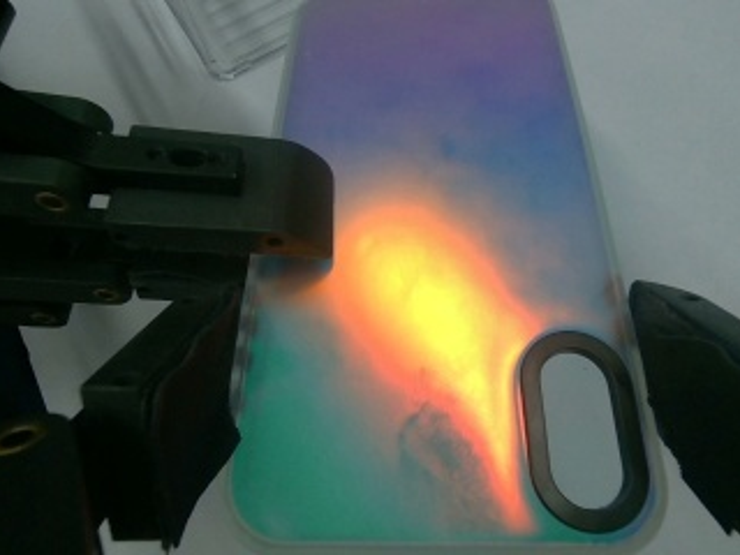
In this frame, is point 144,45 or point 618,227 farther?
point 144,45

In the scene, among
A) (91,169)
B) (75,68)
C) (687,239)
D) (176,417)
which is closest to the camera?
(176,417)

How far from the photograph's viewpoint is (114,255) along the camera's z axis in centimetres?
10.8

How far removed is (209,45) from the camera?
8.80 inches

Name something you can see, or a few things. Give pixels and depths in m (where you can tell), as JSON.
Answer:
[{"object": "clear plastic tray", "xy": [230, 35]}, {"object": "iridescent phone case", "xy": [445, 287], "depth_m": 0.084}]

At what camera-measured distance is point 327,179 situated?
0.305 feet

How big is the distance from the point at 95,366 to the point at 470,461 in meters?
0.153

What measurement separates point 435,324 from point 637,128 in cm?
15.1

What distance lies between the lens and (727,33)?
193 millimetres

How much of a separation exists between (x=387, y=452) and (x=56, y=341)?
0.159 metres

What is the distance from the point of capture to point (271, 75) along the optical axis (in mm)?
215

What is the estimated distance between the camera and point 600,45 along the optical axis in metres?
0.199

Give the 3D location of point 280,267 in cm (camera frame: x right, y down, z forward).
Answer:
(-1.6, -0.2, 9.0)

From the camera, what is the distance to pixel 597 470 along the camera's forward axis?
142mm

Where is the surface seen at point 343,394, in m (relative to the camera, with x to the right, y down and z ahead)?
(-0.004, 0.019, 0.081)

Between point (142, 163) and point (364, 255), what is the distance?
0.043 m

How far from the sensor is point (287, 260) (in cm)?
9.0

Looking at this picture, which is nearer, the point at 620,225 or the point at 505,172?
the point at 505,172
